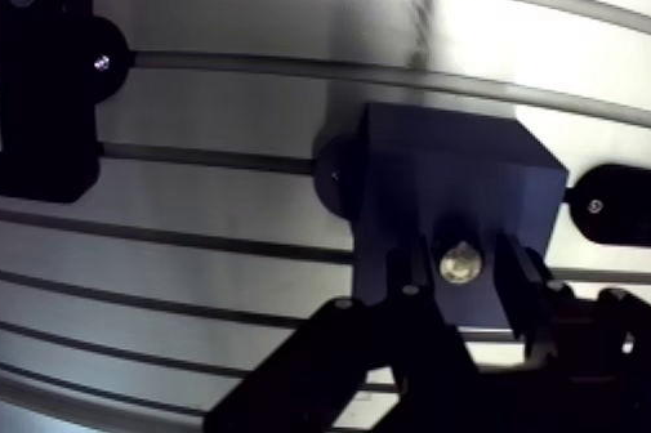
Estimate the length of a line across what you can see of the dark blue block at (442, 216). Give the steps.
Actual size ≈ 7.4 cm
Endpoints: (358, 205), (551, 231)
Apparent size = √((551 − 358)² + (231 − 205)²) = 195 px
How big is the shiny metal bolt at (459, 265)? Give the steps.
Actual size ≈ 1.5 cm
Endpoints: (446, 279), (475, 250)
Apparent size = √((475 − 446)² + (279 − 250)²) = 41 px
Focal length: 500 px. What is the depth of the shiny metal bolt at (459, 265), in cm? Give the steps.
Distance from the camera = focal length × actual size / apparent size = 500 × 1.5 / 41 = 18.3 cm
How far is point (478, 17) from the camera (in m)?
0.21
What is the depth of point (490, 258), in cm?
18.6
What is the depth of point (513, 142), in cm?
19.6
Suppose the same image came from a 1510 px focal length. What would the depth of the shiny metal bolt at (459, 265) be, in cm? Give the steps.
Distance from the camera = focal length × actual size / apparent size = 1510 × 1.5 / 41 = 55.2 cm
